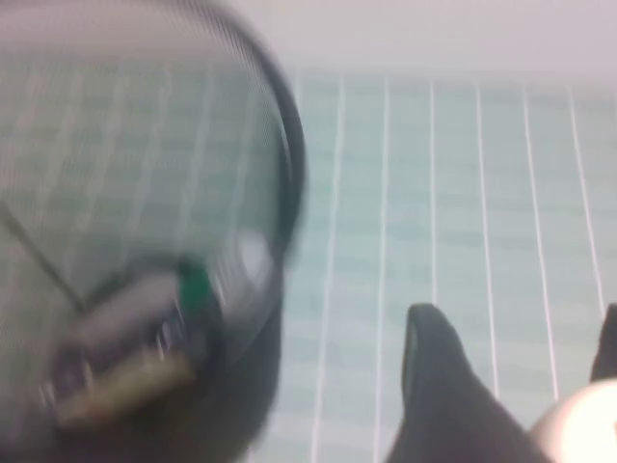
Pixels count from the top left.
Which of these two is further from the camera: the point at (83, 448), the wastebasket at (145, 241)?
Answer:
the wastebasket at (145, 241)
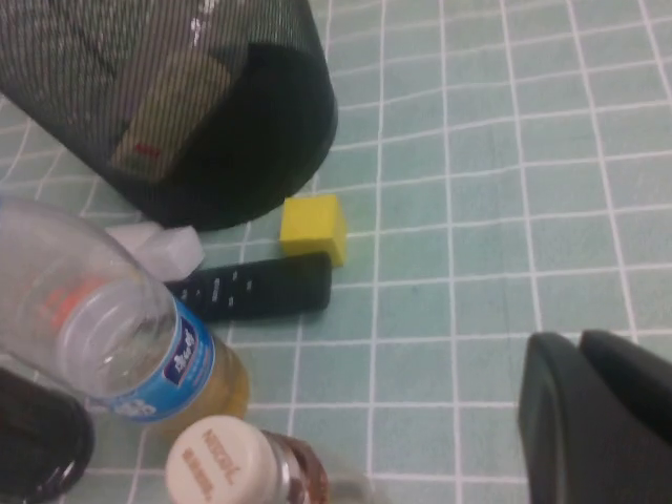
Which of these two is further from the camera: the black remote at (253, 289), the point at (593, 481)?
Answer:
the black remote at (253, 289)
